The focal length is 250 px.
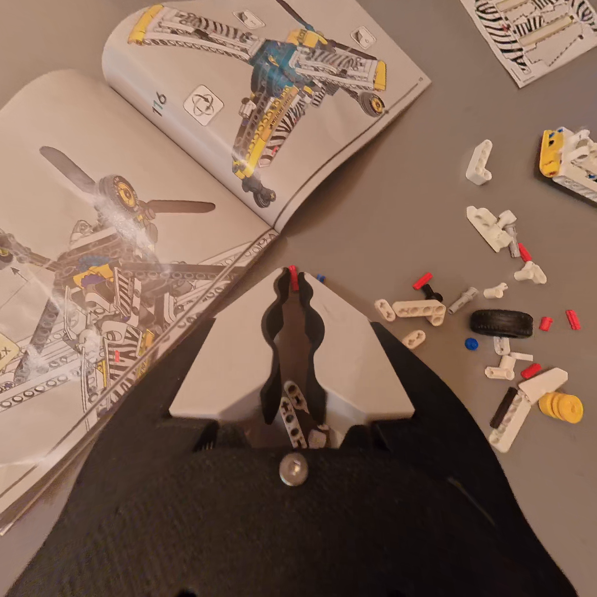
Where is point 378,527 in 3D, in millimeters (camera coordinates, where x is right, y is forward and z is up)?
(14, 43, -39)

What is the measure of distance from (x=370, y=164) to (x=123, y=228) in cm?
15.6

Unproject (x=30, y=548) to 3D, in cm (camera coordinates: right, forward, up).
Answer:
(-12.3, 11.5, -11.5)

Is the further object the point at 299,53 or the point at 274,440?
the point at 299,53

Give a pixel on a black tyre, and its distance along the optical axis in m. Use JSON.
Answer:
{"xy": [500, 323], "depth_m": 0.150}

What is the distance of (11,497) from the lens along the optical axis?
0.350ft

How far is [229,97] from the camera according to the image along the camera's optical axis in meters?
0.13

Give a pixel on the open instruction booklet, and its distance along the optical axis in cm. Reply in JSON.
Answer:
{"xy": [129, 155], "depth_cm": 12.1}

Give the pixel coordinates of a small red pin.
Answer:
[293, 278]

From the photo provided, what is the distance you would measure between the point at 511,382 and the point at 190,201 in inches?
9.28

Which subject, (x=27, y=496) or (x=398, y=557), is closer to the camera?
(x=398, y=557)

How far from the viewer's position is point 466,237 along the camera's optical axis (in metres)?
0.18

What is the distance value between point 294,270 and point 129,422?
110 mm

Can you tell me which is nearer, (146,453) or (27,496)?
(146,453)

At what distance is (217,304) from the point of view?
0.14 metres

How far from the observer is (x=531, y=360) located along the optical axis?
173 mm

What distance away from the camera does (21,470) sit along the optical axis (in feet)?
0.36

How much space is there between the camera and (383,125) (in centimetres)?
16.9

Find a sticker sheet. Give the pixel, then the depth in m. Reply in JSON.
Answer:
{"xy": [533, 32], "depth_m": 0.221}

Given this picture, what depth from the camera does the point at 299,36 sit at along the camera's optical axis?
0.17 metres

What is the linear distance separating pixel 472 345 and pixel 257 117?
19.2 cm
